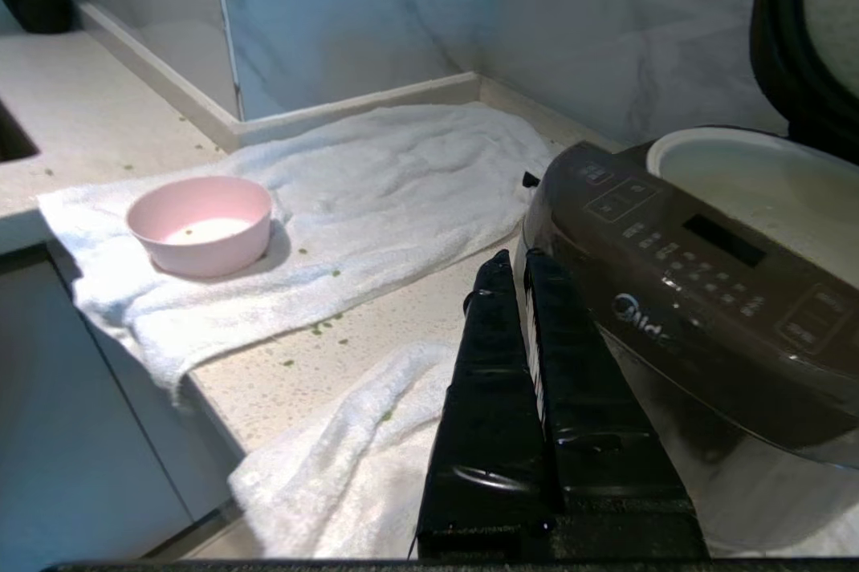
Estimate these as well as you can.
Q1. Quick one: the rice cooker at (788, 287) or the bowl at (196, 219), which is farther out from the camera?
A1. the bowl

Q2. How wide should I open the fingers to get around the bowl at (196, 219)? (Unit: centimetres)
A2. approx. 11.9 cm

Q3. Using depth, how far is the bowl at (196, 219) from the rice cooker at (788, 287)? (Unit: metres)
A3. approx. 0.508 m

